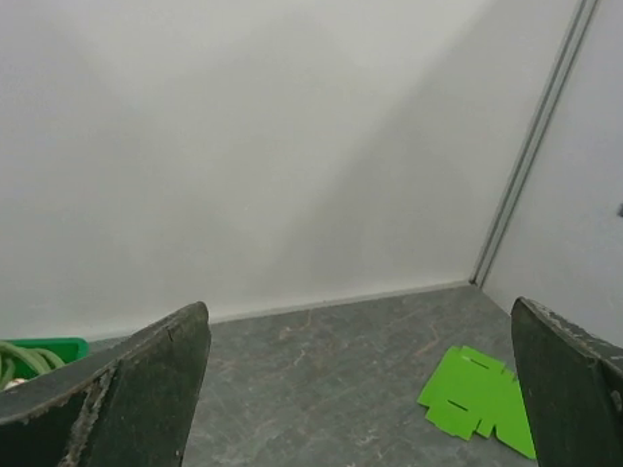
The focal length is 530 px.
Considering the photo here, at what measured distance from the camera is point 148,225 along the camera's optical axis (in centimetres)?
80.2

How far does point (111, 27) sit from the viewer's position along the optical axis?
2.140ft

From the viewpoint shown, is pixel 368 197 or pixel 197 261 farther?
pixel 368 197

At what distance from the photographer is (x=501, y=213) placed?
1.12m

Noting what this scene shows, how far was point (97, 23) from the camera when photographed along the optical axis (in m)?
0.65

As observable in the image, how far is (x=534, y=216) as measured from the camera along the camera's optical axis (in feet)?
3.49

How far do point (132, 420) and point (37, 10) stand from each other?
64.0 centimetres

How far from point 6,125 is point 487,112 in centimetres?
76.3

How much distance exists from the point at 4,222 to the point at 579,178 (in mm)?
944

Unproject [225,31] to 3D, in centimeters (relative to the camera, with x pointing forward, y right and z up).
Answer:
(70.7, -11.0, 26.3)

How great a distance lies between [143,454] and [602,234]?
39.29 inches

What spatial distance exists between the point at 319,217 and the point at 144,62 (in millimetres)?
377

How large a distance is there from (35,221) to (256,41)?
37.8 centimetres

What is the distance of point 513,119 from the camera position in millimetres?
1008

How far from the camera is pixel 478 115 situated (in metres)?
0.96

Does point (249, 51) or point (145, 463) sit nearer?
point (145, 463)

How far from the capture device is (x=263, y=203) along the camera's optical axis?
2.841 ft

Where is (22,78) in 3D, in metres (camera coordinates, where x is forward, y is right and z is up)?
(0.644, -0.330, 0.177)

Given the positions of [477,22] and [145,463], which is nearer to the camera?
[145,463]

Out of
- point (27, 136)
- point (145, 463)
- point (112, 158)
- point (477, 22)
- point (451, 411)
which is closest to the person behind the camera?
point (145, 463)

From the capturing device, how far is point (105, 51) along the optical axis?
2.175 ft

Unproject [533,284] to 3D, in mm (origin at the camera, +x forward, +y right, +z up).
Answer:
(1071, 469, -108)

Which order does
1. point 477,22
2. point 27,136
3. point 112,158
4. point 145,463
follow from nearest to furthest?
1. point 145,463
2. point 27,136
3. point 112,158
4. point 477,22
